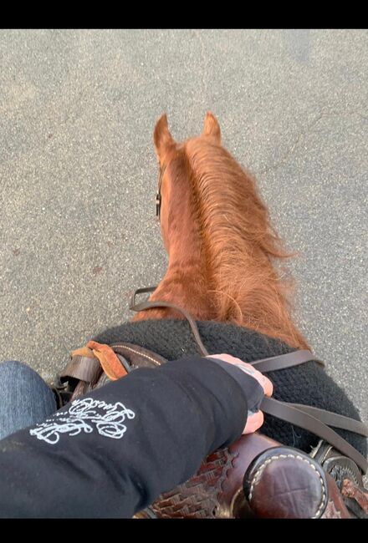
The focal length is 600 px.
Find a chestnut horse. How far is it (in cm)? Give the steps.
Pixel: (218, 239)
Endpoints: (165, 115), (257, 331)
Span in pixels = sqrt((257 - 165)^2 + (331 - 115)^2) = 235 px
Physical span: about 85.0 cm
Distance from the camera = focal length * physical span / span in pixels = 600 * 85.0 / 235 = 217.0 cm
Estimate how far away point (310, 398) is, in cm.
186.3
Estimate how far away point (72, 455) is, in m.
1.32
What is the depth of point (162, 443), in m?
1.40
